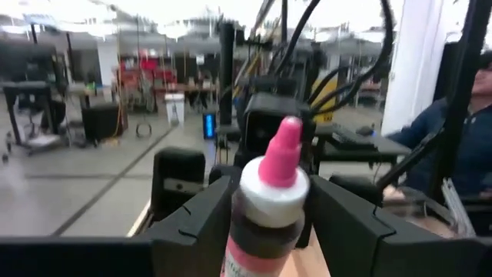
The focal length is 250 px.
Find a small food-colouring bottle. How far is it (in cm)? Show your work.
Position in the image: (269, 197)
Edges: (234, 193), (304, 203)
Span in pixels = √((304 − 234)² + (203 − 193)²) = 71 px
Actual span ≈ 2.7 cm
Depth = focal length × actual span ÷ span in pixels = 250 × 2.7 ÷ 71 = 9.5 cm
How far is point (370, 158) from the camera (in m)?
0.960
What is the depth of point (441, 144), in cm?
59.7
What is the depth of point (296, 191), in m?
0.094
